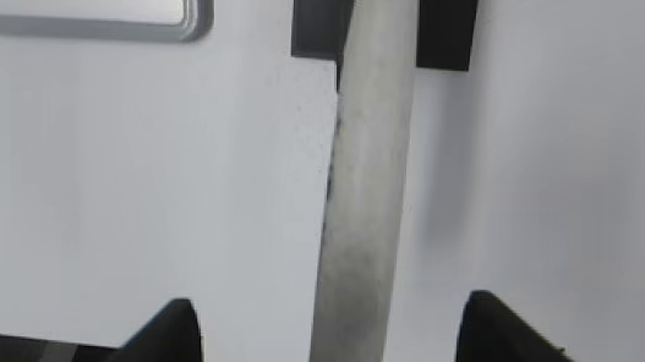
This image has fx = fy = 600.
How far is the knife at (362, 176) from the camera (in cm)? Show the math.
True size ≈ 1.8 cm
Edges: (330, 173), (404, 182)
Size in pixels = √((404 - 330)² + (182 - 173)²) = 75 px
Depth = focal length × true size / size in pixels = 600 × 1.8 / 75 = 14.4 cm
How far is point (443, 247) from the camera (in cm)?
29.3
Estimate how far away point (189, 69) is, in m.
0.28
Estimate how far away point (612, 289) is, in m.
0.29
